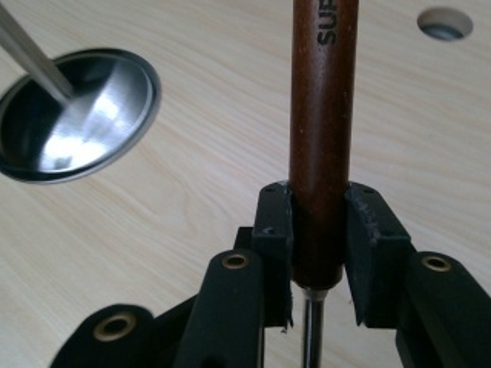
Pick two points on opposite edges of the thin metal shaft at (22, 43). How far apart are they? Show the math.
True size ~ 1.8 cm
Edges: (10, 55), (29, 37)
Size in pixels = sqrt((29 - 10)**2 + (55 - 37)**2) = 26 px
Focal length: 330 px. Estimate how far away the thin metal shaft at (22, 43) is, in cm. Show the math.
Distance = focal length * true size / size in pixels = 330 * 1.8 / 26 = 22.8 cm
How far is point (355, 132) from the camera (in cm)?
24.8
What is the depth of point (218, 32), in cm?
31.3
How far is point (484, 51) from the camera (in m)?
0.273
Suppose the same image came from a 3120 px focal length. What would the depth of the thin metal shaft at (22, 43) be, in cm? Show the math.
Distance = focal length * true size / size in pixels = 3120 * 1.8 / 26 = 216.0 cm
